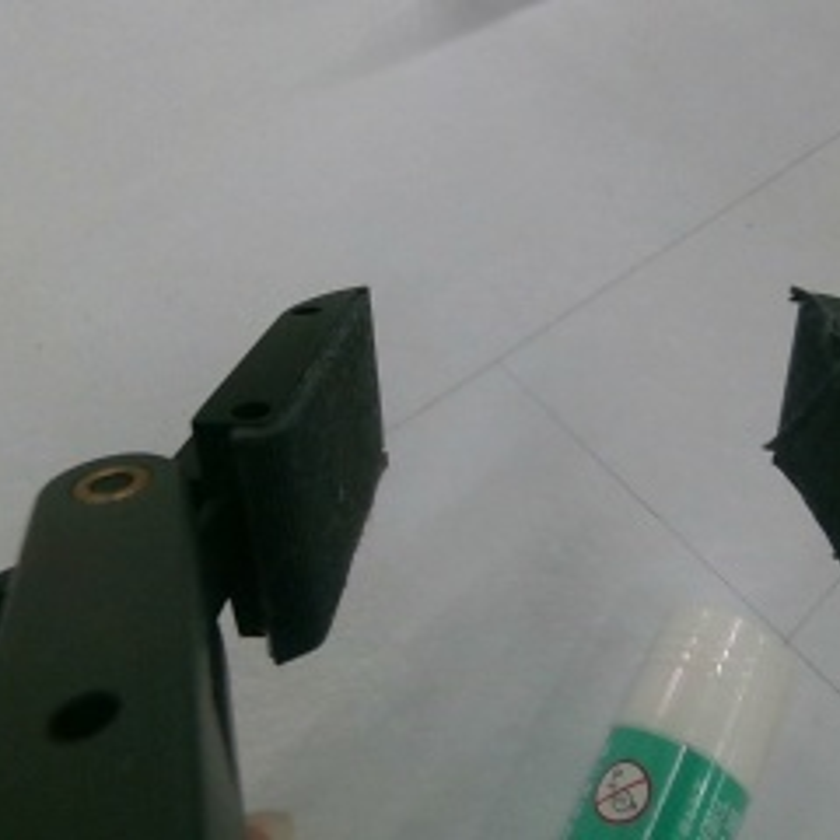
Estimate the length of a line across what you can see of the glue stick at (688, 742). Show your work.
Actual span ~ 2.4 cm
Endpoints: (621, 713), (759, 773)
Apparent span = sqrt((759 - 621)**2 + (773 - 713)**2) = 150 px
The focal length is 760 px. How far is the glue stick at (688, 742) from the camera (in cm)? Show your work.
Depth = focal length * actual span / apparent span = 760 * 2.4 / 150 = 12.2 cm
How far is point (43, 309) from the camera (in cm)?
18.0
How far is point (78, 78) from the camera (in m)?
0.23
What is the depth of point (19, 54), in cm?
22.8
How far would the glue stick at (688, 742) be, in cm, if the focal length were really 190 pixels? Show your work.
Depth = focal length * actual span / apparent span = 190 * 2.4 / 150 = 3.0 cm
